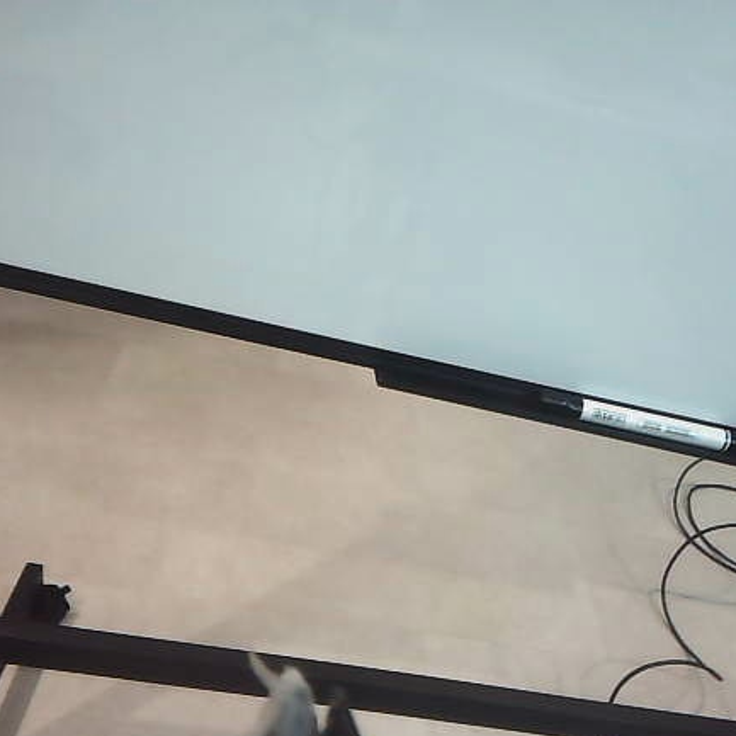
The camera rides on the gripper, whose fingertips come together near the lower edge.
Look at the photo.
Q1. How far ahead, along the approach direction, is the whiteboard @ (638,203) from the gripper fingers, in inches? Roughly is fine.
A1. Approximately 15 inches.

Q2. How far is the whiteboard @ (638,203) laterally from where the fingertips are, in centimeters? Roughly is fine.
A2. Roughly 15 centimeters right for the whiteboard @ (638,203).

